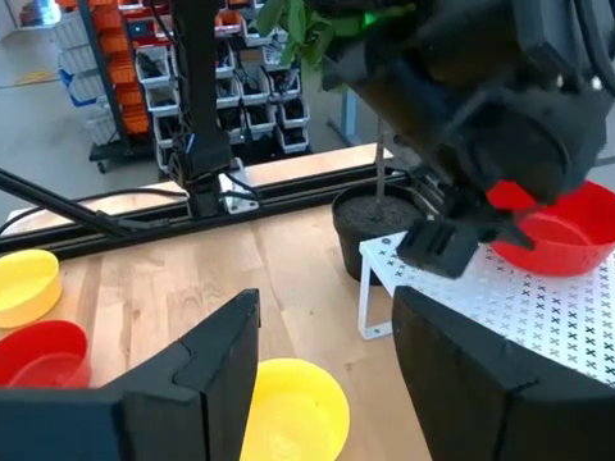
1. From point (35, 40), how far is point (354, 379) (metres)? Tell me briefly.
Just about 6.56 m.
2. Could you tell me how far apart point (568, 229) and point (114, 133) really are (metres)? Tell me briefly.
Just about 2.81 m.
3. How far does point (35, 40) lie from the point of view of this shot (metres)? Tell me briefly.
About 5.22 m.
